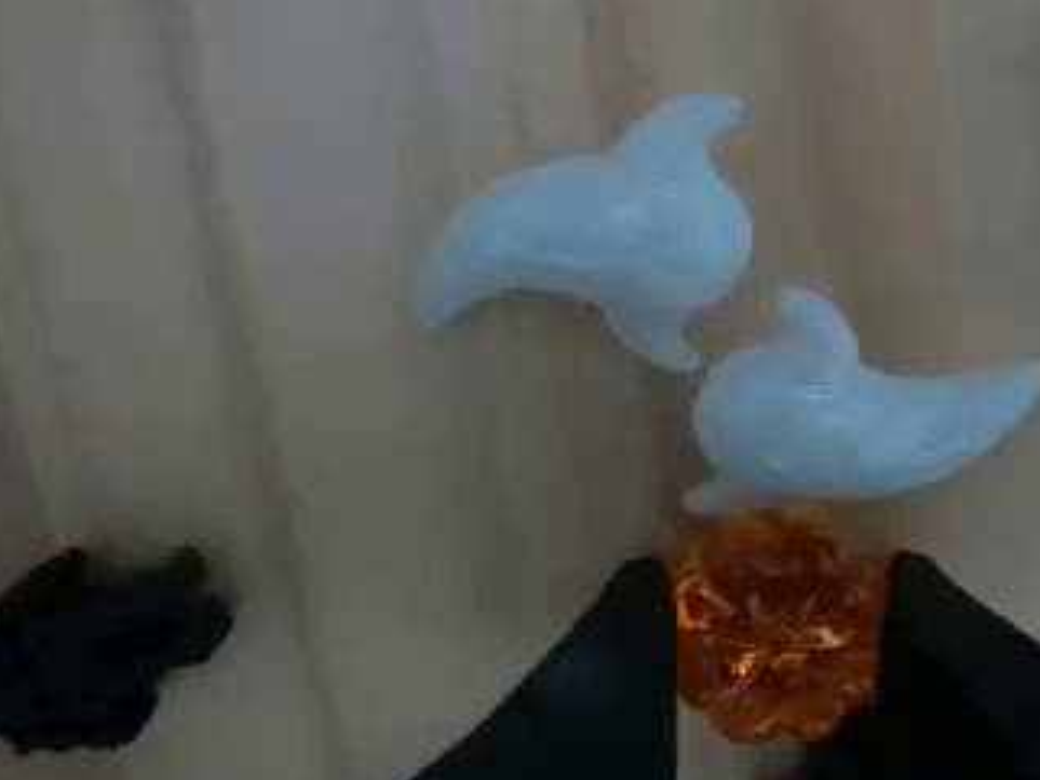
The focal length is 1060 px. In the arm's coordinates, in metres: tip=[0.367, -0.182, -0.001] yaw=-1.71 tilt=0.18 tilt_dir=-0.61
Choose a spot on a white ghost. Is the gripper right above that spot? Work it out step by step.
White ghost: pixel (610, 228)
Spot straight below the gripper: (764, 600)
Error right in the image ≈ -0.016 m
Error up in the image ≈ 0.038 m
Image right, in the arm's axes = (cos(yaw), sin(yaw)) = (cos(-1.71), sin(-1.71)) = (-0.139, -0.990)
Image up, in the arm's axes = (-sin(yaw), cos(yaw)) = (0.990, -0.139)
Move = error right * image right + error up * image up = -0.016 * (-0.139, -0.990) + 0.038 * (0.990, -0.139) = (0.040, 0.011) m
Goal = tip + move = (0.367, -0.182) + (0.040, 0.011) = (0.407, -0.171) m
Distance to move = sqrt(0.040^2 + 0.011^2) = 0.041 m
Lined up (within 0.02 m)? 0.041 >= 0.02, so no
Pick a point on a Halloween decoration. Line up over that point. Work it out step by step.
Halloween decoration: pixel (43, 674)
Spot straight below the gripper: (764, 600)
Error right in the image ≈ -0.069 m
Error up in the image ≈ -0.003 m
Image right, in the arm's axes = (cos(yaw), sin(yaw)) = (cos(-1.71), sin(-1.71)) = (-0.139, -0.990)
Image up, in the arm's axes = (-sin(yaw), cos(yaw)) = (0.990, -0.139)
Move = error right * image right + error up * image up = -0.069 * (-0.139, -0.990) + (-0.003) * (0.990, -0.139) = (0.007, 0.069) m
Goal = tip + move = (0.367, -0.182) + (0.007, 0.069) = (0.374, -0.113) m
Distance to move = sqrt(0.007^2 + 0.069^2) = 0.069 m
Lined up before moving (within 0.02 m)? 0.069 >= 0.02, so no
